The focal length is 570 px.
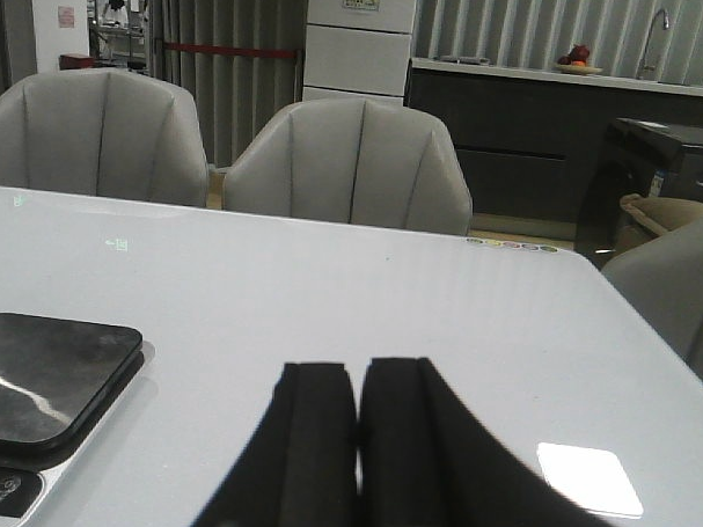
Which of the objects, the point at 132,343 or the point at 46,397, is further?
the point at 132,343

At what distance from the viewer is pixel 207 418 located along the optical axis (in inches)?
16.66

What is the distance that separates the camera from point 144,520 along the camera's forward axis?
1.094 ft

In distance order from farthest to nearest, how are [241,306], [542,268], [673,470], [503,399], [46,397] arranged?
[542,268], [241,306], [503,399], [673,470], [46,397]

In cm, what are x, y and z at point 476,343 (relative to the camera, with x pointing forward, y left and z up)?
(57.5, -12.5, -8.0)

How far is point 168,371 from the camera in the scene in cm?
47.5

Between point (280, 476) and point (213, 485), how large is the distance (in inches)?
12.42

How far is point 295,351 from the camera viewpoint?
1.719ft

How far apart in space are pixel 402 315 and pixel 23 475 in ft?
1.26

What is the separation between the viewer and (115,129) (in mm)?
1169

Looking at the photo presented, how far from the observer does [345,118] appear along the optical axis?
1.18m

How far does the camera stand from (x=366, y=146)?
1.17m

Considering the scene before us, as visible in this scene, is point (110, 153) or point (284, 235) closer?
point (284, 235)

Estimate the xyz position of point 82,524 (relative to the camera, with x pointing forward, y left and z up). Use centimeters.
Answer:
(32.6, 15.1, -14.7)

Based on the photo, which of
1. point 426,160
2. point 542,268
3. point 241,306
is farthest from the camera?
point 426,160

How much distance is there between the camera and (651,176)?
174.5cm

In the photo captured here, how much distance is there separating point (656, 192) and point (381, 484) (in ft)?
6.09

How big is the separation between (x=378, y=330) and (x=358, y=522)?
1.645 feet

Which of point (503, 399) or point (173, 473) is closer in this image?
point (173, 473)

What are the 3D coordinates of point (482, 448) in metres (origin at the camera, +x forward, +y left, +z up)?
(0.084, -0.019, -0.027)

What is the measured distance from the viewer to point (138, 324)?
0.54 metres

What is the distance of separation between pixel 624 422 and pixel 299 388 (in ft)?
1.47

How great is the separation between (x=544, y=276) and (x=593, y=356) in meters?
0.20
